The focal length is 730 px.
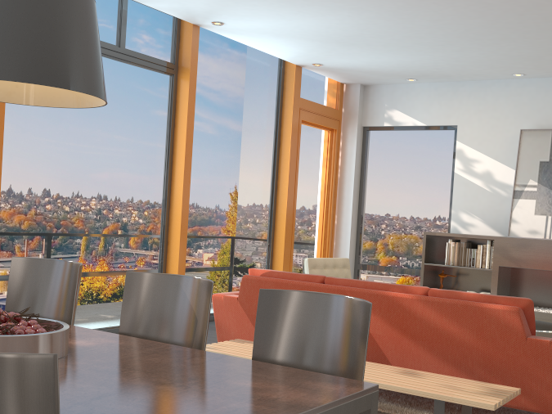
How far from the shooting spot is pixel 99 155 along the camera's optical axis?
22.5 feet

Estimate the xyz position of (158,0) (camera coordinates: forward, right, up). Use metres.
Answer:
(6.80, -1.08, 1.89)

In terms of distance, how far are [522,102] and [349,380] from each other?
7.40 metres

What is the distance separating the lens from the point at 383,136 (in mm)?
10115

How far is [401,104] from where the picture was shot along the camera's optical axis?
9895mm

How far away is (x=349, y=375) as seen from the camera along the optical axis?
255 cm

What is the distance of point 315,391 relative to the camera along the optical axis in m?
2.22

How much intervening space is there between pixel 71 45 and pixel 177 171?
17.1 feet

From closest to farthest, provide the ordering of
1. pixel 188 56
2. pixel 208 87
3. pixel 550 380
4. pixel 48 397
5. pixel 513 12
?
pixel 48 397 < pixel 550 380 < pixel 513 12 < pixel 188 56 < pixel 208 87

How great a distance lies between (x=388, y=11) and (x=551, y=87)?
10.6 feet

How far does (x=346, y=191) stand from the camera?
10.2m

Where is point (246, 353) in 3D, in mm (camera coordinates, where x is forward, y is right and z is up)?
(4641, -188, -937)

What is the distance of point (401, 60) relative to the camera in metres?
8.46

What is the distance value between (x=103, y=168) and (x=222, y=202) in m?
1.81

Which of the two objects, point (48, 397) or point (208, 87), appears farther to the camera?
point (208, 87)

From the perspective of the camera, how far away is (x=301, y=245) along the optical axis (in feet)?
31.7

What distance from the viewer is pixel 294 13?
22.6 ft

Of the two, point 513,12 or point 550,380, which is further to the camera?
point 513,12

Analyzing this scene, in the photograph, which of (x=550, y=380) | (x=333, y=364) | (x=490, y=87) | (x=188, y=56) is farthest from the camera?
(x=490, y=87)

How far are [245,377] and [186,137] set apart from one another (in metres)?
5.40

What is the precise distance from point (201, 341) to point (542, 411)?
2308 mm

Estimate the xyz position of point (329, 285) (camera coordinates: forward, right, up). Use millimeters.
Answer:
(4849, 364, -525)
